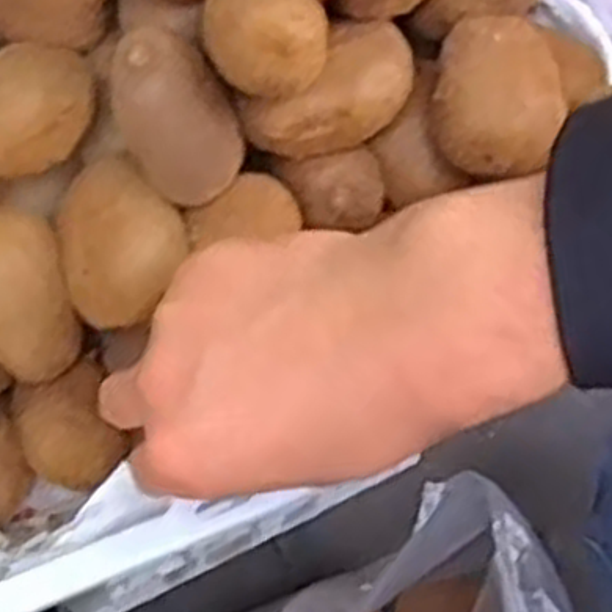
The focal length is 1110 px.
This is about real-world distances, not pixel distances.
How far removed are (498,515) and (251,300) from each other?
0.27 m

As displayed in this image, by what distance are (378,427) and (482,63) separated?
16.5 cm

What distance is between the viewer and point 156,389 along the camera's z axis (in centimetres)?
33.2

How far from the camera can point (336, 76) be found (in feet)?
1.34

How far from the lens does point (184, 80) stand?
393 mm

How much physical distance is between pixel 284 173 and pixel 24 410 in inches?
5.56

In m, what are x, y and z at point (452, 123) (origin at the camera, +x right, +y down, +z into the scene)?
(0.054, -0.068, 0.419)

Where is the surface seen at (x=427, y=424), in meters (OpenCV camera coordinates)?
(0.033, 0.032, 0.307)

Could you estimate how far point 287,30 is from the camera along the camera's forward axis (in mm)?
372

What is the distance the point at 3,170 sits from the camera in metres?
0.41

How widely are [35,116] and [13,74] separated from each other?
17mm

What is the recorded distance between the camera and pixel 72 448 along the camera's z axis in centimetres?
43.5

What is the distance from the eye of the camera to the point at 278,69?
1.233ft

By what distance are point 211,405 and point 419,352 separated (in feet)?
0.21

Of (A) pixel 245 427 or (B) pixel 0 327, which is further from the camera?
(B) pixel 0 327

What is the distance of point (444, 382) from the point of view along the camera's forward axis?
0.30 m

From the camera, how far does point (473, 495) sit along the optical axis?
0.55 metres

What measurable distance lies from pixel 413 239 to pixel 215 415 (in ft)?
0.25

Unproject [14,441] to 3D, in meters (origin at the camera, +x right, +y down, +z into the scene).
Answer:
(-0.116, 0.054, 0.432)

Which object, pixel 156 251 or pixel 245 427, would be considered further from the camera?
pixel 156 251
